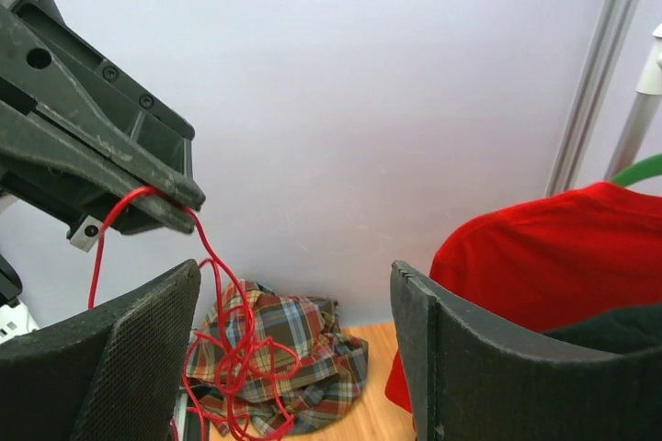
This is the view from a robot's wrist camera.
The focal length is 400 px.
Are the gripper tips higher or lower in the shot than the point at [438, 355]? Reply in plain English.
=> In the shot, the gripper tips appear higher than the point at [438, 355].
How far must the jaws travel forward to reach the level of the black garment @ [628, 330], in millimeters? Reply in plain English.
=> 39 mm along the approach axis.
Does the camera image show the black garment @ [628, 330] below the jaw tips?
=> Yes.
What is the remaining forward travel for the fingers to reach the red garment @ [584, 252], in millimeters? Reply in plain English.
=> 151 mm from the fingertips.
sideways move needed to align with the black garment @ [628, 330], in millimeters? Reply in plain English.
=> Around 233 mm to the right.
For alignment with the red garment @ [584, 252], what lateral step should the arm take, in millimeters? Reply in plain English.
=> Probably 282 mm to the right.
